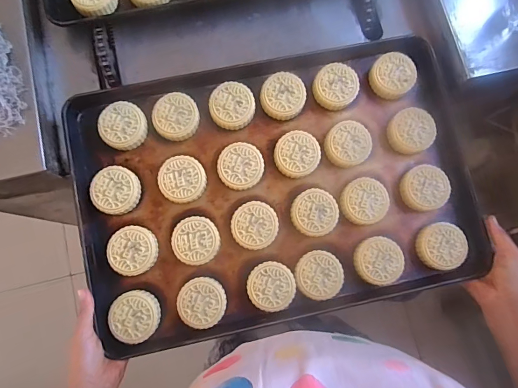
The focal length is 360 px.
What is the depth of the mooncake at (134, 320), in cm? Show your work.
Edges: (134, 290), (134, 344)
Real span ≈ 7.9 cm
Span in pixels = 344 - 290 = 54 px
Distance from the camera = focal length × real span / span in pixels = 360 × 7.9 / 54 = 52.7 cm
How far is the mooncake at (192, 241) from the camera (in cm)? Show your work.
Edges: (171, 241), (220, 241)
Real span ≈ 7.5 cm
Span in pixels = 220 - 171 = 49 px
Distance from the camera = focal length × real span / span in pixels = 360 × 7.5 / 49 = 55.1 cm
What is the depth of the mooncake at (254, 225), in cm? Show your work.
Edges: (254, 200), (254, 250)
Real span ≈ 7.5 cm
Span in pixels = 250 - 200 = 50 px
Distance from the camera = focal length × real span / span in pixels = 360 × 7.5 / 50 = 54.0 cm
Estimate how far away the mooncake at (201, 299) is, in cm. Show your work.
Edges: (201, 276), (201, 329)
Real span ≈ 7.8 cm
Span in pixels = 329 - 276 = 53 px
Distance from the camera = focal length × real span / span in pixels = 360 × 7.8 / 53 = 53.0 cm
